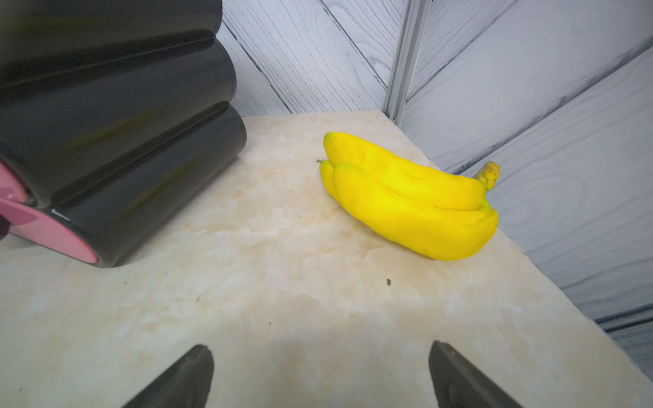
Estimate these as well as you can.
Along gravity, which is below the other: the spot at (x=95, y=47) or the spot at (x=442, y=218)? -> The spot at (x=442, y=218) is lower.
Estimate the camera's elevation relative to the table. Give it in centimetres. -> It's 16.2 cm up.
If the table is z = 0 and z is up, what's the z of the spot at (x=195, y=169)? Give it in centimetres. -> It's 2.9 cm up.
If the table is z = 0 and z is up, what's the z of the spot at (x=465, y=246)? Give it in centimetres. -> Its height is 3.1 cm.
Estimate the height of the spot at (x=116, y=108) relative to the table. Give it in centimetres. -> It's 9.4 cm up.
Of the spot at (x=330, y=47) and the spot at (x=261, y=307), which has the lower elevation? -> It's the spot at (x=261, y=307).
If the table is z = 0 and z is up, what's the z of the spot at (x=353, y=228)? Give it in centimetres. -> Its height is 0.0 cm.
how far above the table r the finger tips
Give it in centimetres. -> The drop is 5.9 cm.
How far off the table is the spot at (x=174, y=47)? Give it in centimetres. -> It's 11.7 cm up.
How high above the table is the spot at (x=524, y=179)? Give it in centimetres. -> It's 1.7 cm up.
